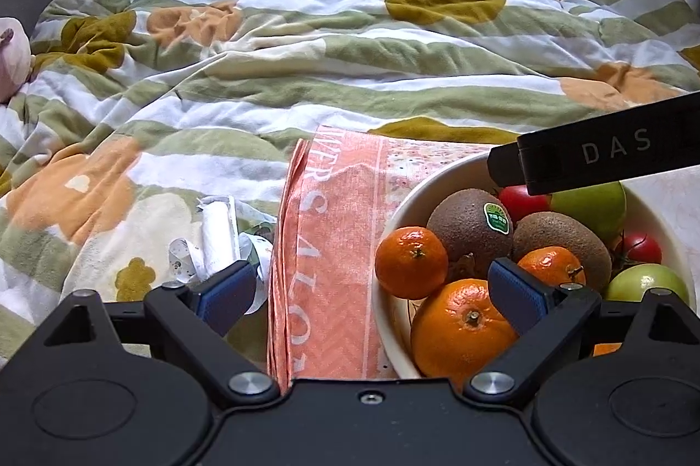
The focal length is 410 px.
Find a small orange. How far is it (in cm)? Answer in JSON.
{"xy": [410, 258], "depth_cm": 19.5}
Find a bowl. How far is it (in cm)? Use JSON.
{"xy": [394, 313], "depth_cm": 20.5}
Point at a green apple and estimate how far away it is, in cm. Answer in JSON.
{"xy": [596, 206], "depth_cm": 21.9}
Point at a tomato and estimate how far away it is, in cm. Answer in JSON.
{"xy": [514, 198], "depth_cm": 24.6}
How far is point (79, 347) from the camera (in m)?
0.06
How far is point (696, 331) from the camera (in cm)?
6.7
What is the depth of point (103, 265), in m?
0.46
